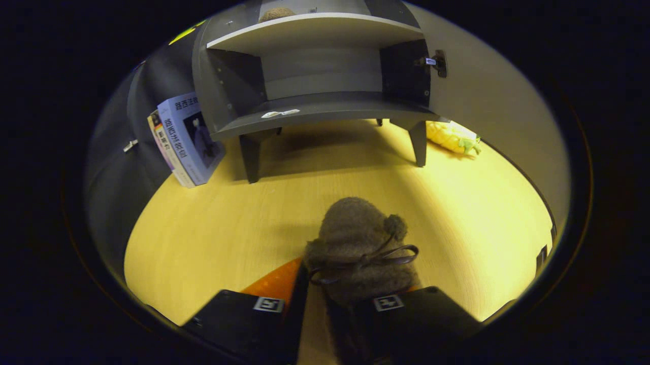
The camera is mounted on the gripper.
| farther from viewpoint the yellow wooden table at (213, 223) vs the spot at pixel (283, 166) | The spot at pixel (283, 166). |
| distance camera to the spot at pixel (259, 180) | 270 millimetres. |
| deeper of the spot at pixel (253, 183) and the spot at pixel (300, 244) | The spot at pixel (253, 183). |
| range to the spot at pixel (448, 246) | 149 millimetres. |
